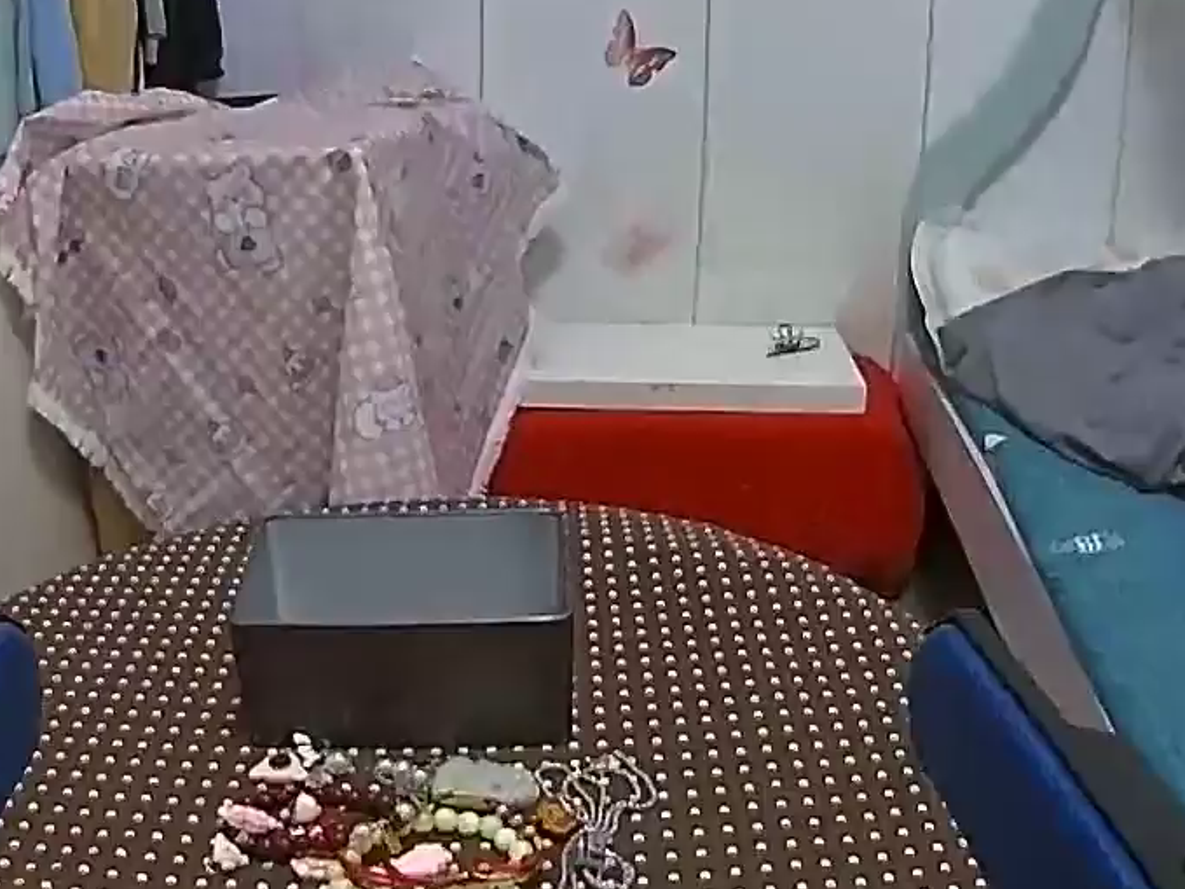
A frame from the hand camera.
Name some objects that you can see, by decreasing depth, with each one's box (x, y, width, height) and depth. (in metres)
- white flat box: [520, 321, 346, 93]; 1.760 m
- red storage stool: [489, 358, 436, 238]; 1.615 m
- dark gray box: [232, 508, 342, 240]; 0.417 m

